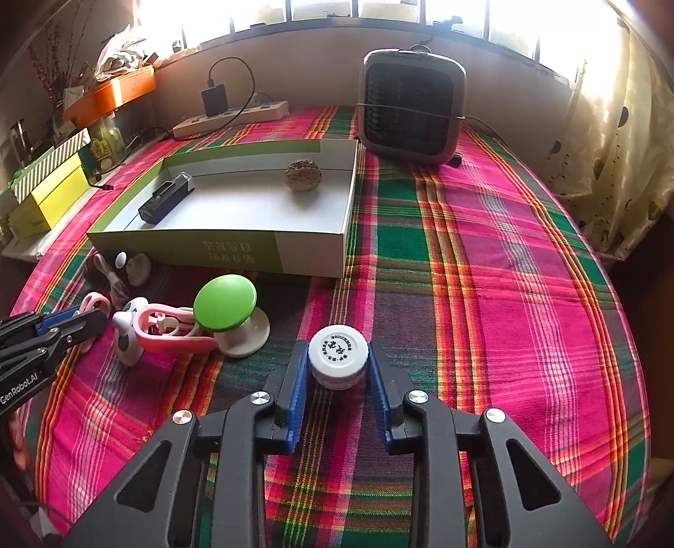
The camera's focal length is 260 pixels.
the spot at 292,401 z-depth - 0.075 m.
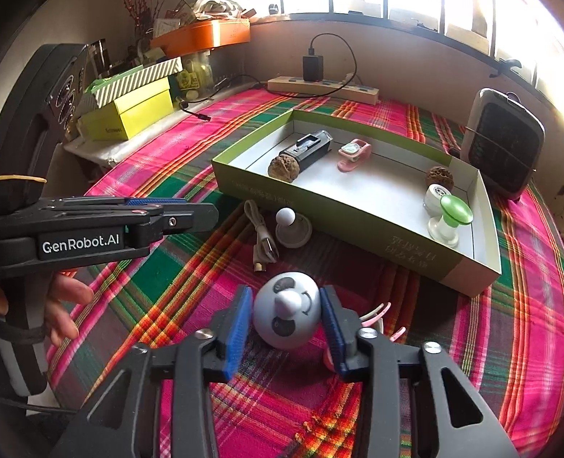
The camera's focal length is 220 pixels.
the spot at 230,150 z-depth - 0.190 m.
